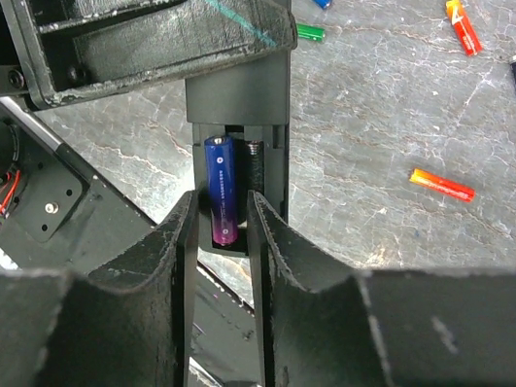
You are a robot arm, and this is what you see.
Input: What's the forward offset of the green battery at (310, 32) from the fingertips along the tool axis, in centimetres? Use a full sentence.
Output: Ignoring sideways offset, the green battery at (310, 32) is ahead of the fingertips along the tool axis by 18.2 cm.
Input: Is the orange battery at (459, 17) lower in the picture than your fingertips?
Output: No.
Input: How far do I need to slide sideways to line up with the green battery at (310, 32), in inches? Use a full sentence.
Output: Laterally, the green battery at (310, 32) lies away from the gripper tips by 2.8 in to the right.
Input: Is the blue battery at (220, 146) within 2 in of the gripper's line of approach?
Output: yes
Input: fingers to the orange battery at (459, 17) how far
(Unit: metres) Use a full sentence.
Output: The distance separating the orange battery at (459, 17) from the fingertips is 0.243 m.
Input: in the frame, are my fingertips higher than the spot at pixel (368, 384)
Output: Yes.
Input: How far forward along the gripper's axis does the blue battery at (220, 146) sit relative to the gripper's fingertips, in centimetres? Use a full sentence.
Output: Ignoring sideways offset, the blue battery at (220, 146) is ahead of the fingertips along the tool axis by 0.8 cm.
